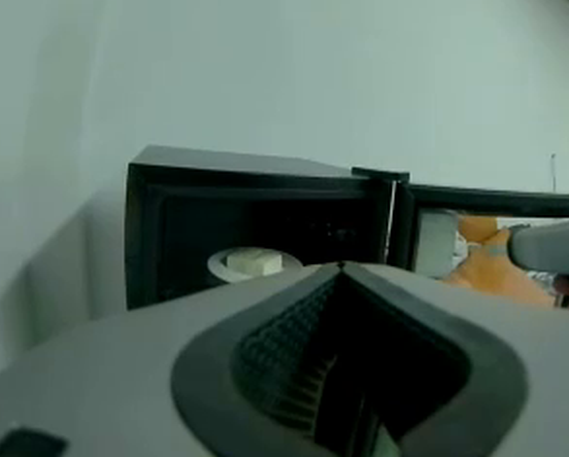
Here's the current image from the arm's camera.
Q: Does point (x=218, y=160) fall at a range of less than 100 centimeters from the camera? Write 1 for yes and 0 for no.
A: 1
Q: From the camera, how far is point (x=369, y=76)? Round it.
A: Depth: 91 centimeters.
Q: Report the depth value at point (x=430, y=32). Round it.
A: Looks like 93 centimeters.
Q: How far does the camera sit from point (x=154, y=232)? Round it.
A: The camera is 35 centimeters from point (x=154, y=232).
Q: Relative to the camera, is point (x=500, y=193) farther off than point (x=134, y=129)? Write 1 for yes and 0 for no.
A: 0
